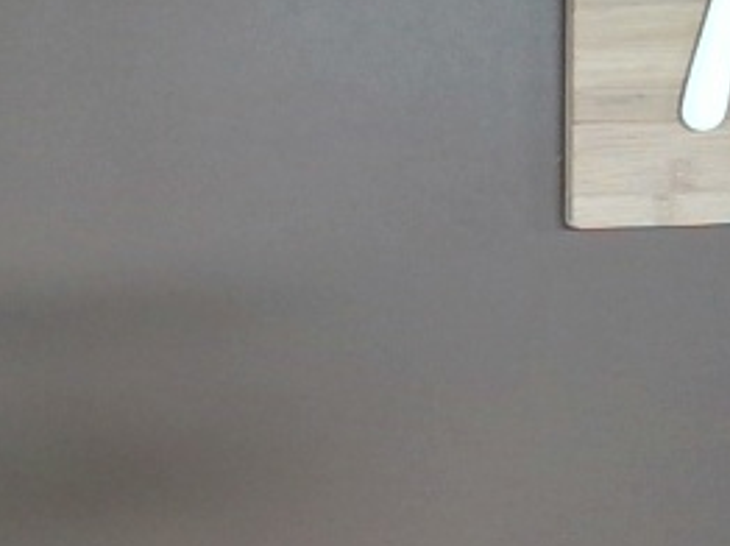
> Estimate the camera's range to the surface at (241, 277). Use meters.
~0.593 meters
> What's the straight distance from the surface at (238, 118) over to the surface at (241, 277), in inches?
~3.4 inches
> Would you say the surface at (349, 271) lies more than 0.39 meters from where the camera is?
yes
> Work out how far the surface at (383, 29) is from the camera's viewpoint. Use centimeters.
~58.2 centimeters
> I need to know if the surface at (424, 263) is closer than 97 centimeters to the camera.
yes
